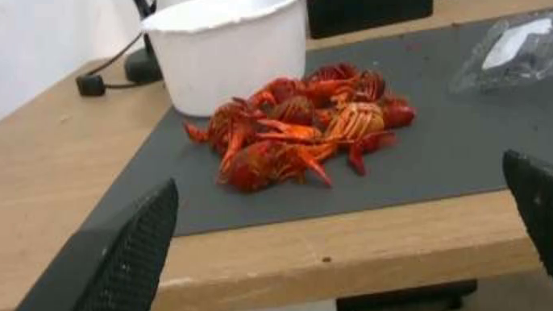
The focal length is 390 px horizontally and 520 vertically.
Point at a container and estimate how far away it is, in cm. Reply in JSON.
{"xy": [221, 43], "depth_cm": 43.8}
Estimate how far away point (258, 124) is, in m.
0.385
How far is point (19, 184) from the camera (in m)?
0.435
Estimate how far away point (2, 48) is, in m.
0.867
